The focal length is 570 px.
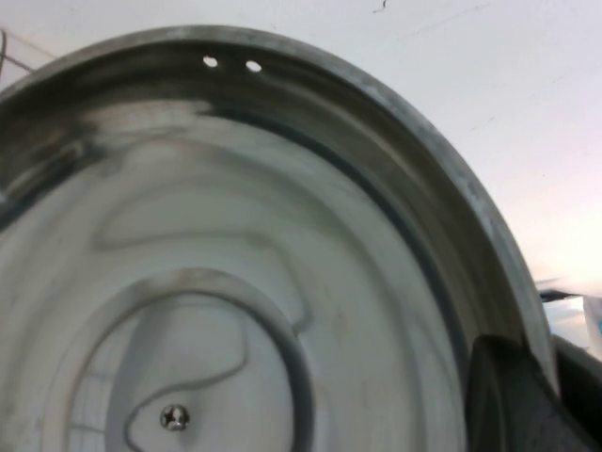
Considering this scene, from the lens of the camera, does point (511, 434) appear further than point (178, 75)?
No

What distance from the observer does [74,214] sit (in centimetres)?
19.0

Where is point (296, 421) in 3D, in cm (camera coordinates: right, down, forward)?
(0.0, 6.2, 19.0)

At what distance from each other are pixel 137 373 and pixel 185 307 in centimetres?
2.7

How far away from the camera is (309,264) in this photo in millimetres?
185

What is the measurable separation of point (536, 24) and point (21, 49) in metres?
0.330

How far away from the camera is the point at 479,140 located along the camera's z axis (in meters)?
0.519

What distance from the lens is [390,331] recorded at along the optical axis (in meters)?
0.172

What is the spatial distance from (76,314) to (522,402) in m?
0.157

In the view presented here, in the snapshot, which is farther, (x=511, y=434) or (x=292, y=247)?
(x=292, y=247)

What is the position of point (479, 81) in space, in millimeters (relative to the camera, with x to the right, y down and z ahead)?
(139, -116, 437)

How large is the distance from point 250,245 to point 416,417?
0.075 meters

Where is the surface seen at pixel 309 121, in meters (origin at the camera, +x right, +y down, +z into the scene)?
(0.004, -0.033, 0.170)

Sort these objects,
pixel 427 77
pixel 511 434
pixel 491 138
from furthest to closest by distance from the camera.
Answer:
1. pixel 491 138
2. pixel 427 77
3. pixel 511 434

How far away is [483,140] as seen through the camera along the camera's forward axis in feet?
1.705

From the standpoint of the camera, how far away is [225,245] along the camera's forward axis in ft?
0.635

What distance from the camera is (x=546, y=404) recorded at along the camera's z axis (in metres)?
0.083

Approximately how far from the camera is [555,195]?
2.041 ft

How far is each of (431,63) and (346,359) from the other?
0.956 ft

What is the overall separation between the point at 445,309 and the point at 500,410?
2.68 inches

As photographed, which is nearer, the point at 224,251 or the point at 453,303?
the point at 453,303

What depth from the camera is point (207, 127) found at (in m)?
0.180

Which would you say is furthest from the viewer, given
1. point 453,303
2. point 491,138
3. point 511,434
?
point 491,138
